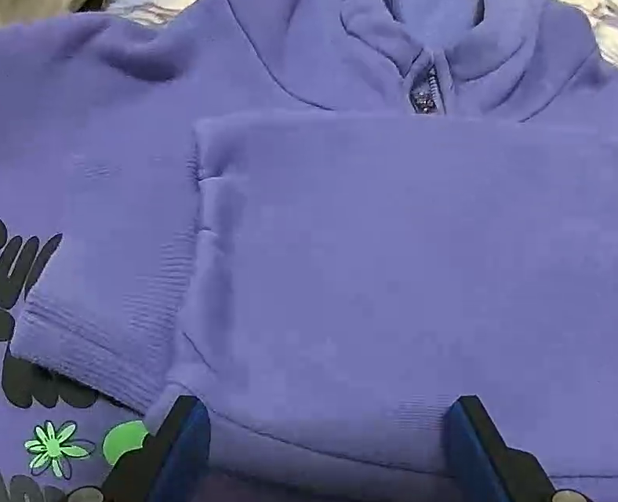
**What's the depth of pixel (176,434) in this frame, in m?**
The camera is 0.093 metres from pixel (176,434).

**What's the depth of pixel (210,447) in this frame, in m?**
The camera is 0.112 metres from pixel (210,447).

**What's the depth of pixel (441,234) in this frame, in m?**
The camera is 0.153 metres from pixel (441,234).

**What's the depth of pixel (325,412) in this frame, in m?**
The camera is 0.116 metres from pixel (325,412).

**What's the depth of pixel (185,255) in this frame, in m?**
The camera is 0.142 metres from pixel (185,255).

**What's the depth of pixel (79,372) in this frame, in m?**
The camera is 0.114 metres from pixel (79,372).

